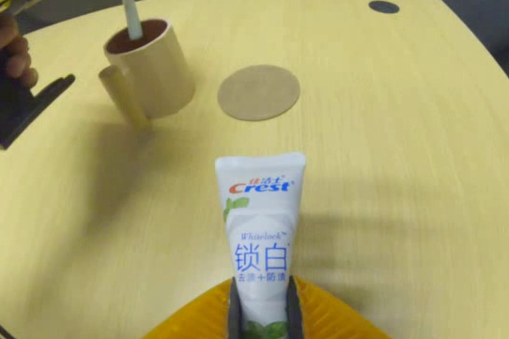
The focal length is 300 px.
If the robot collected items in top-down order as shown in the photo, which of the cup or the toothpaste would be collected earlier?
the cup
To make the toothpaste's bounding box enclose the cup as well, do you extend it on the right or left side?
left
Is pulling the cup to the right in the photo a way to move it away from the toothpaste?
no
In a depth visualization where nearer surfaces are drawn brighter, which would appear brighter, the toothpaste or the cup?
the toothpaste
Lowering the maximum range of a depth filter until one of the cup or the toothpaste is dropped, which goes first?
the cup
